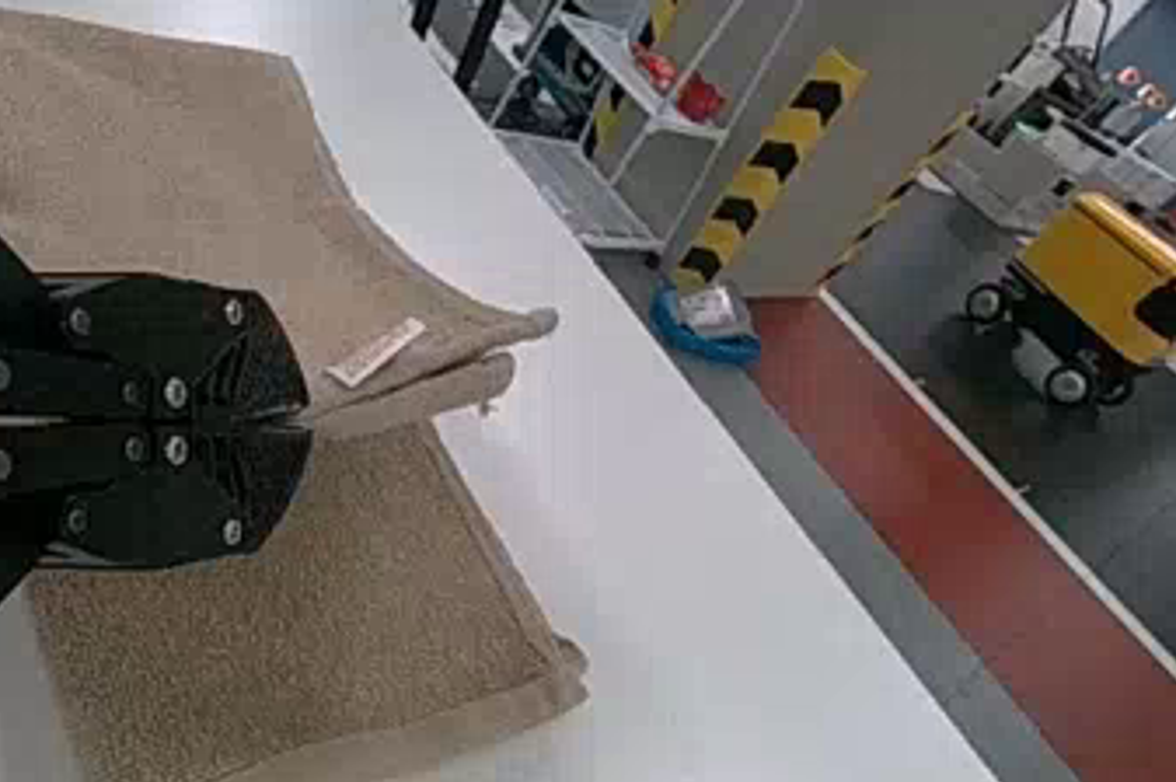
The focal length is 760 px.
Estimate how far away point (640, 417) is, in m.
0.444
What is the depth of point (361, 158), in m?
0.495
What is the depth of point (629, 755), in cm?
29.2
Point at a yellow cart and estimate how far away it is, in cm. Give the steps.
Location: (1104, 294)
Edges: (1038, 238), (1153, 364)
Apparent size = sqrt((1153 - 1038)^2 + (364 - 238)^2) = 171 px
Physical size: about 72.7 cm
Depth = focal length * physical size / apparent size = 760 * 72.7 / 171 = 323.1 cm
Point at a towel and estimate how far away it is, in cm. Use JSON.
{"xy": [127, 144], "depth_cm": 35.8}
